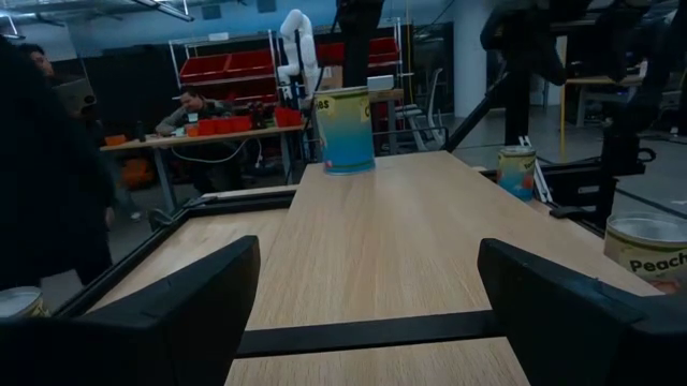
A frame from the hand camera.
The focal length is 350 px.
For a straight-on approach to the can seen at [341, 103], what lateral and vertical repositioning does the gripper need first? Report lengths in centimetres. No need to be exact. 2 centimeters left, 2 centimeters up
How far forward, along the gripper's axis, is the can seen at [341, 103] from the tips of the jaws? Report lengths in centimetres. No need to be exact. 31 centimeters
